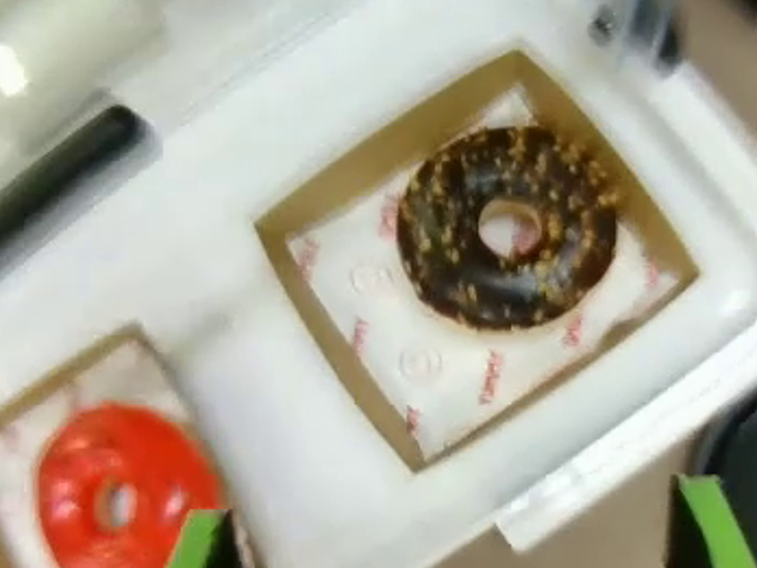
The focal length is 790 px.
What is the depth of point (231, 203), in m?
0.368
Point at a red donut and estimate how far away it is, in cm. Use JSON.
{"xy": [118, 477], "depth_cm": 31.8}
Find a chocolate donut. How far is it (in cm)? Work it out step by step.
Pixel: (520, 168)
Edges: (396, 228), (616, 228)
Size in pixels = 616 − 396 = 220 px
True size ≈ 9.2 cm
Depth = focal length × true size ÷ size in pixels = 790 × 9.2 ÷ 220 = 33.0 cm
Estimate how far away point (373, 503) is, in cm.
32.9
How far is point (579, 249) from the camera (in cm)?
31.3
